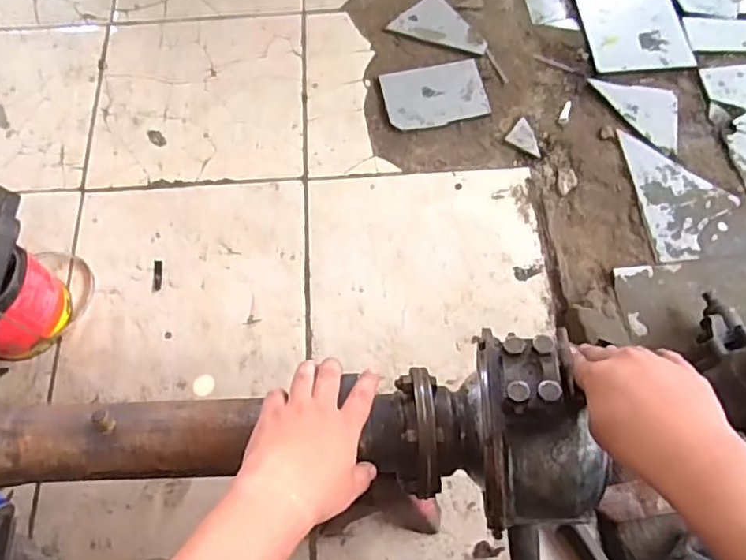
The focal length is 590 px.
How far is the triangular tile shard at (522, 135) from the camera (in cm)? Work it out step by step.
Endpoints: (509, 131), (541, 157)
Real size ≈ 7.5 cm
Size in the image = √((541 − 509)² + (157 − 131)²) = 41 px
Distance = focal length × real size / size in the image = 590 × 7.5 / 41 = 107.9 cm
